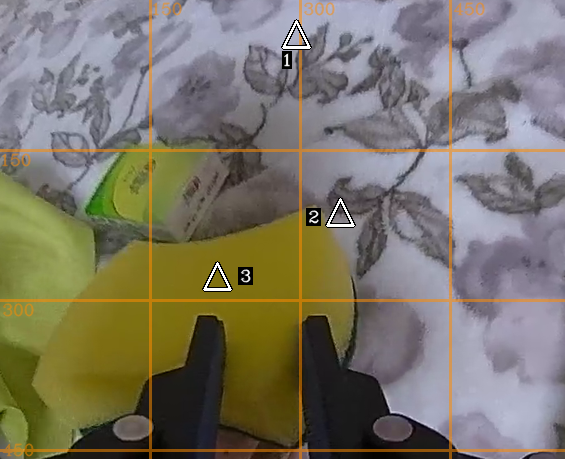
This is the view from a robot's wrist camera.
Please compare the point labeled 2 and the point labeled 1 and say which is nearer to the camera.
point labeled 2
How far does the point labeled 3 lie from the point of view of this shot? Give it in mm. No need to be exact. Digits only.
145
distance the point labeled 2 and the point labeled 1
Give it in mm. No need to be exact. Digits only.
130
